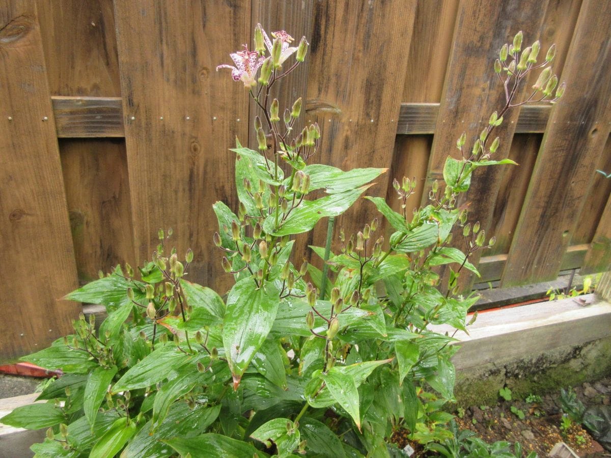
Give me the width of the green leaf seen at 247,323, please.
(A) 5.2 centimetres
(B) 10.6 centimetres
(A) 5.2 centimetres
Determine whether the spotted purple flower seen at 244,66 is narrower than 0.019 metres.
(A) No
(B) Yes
(A) No
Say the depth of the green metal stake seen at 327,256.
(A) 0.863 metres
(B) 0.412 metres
(A) 0.863 metres
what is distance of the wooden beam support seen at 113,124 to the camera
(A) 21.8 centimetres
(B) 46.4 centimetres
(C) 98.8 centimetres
(C) 98.8 centimetres
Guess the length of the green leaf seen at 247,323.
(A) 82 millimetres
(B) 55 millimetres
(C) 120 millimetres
(C) 120 millimetres
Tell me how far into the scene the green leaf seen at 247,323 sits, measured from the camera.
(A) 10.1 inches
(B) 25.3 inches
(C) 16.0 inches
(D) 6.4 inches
(B) 25.3 inches
